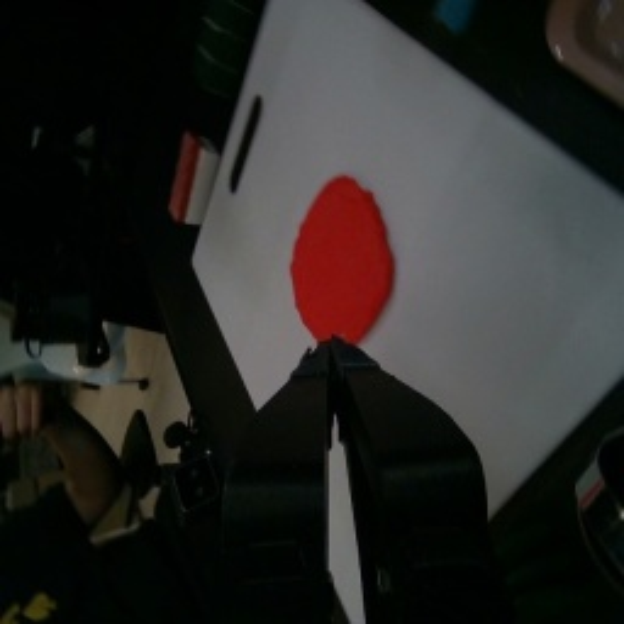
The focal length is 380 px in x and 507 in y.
depth of the point at 622,305 (meters)	0.168
depth of the point at 257,213 (meters)	0.381
depth of the point at 386,310 (meters)	0.260
depth of the point at 535,157 (meters)	0.195
depth of the point at 237,595 (meters)	0.065
